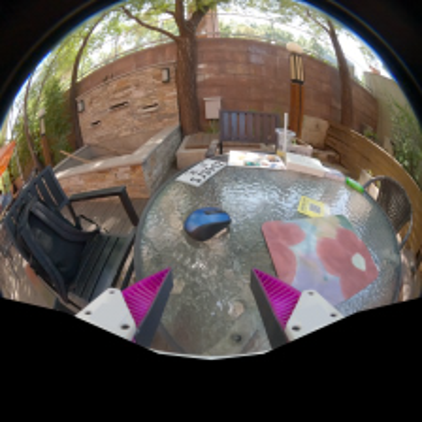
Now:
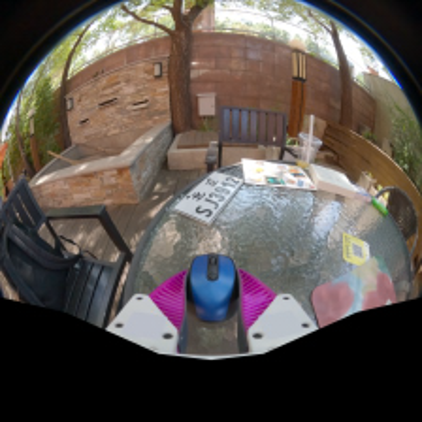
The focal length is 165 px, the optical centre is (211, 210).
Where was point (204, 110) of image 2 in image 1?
[210, 113]
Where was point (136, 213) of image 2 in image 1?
hidden
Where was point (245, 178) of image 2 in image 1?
[229, 162]
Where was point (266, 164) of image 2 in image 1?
[249, 154]
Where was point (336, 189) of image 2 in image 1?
[304, 169]
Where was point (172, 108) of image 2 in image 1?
[180, 111]
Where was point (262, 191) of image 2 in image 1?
[242, 170]
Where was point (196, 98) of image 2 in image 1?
[203, 102]
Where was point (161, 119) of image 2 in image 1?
[170, 122]
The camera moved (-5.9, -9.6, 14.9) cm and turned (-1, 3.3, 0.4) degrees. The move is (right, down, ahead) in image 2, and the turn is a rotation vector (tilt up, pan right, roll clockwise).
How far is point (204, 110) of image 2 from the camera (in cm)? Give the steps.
In image 1: (210, 113)
Lens distortion: too large to triangulate
Depth ≈ 259.3 cm
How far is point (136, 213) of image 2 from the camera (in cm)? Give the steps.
In image 1: hidden, so can't triangulate
Depth ≈ 140.3 cm
